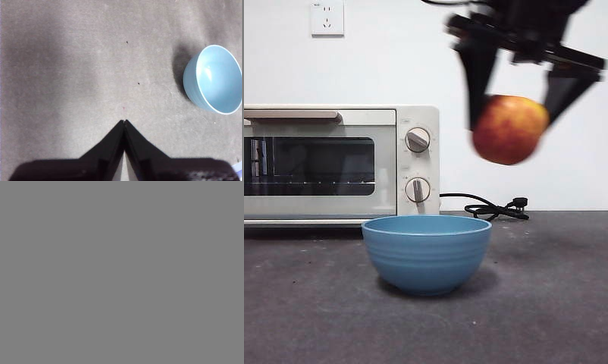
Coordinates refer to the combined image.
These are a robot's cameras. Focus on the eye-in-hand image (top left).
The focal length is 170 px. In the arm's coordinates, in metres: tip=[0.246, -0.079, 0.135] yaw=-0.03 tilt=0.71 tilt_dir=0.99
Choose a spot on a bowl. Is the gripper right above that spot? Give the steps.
Bowl: pixel (213, 79)
Going straight down, the gripper lands at: (87, 132)
Error right in the image ~ 0.245 m
Error up in the image ~ 0.100 m
Image right, in the arm's axes = (cos(yaw), sin(yaw)) = (cos(-0.03), sin(-0.03)) = (1.000, -0.030)
Image up, in the arm's axes = (-sin(yaw), cos(yaw)) = (0.030, 1.000)
Move = error right * image right + error up * image up = 0.245 * (1.000, -0.030) + 0.100 * (0.030, 1.000) = (0.248, 0.093) m
Target = tip + move = (0.246, -0.079) + (0.248, 0.093) = (0.494, 0.014) m
Length of the move = sqrt(0.248**2 + 0.093**2) = 0.265 m
Lined up (within 0.02 m)? 0.265 >= 0.02, so no
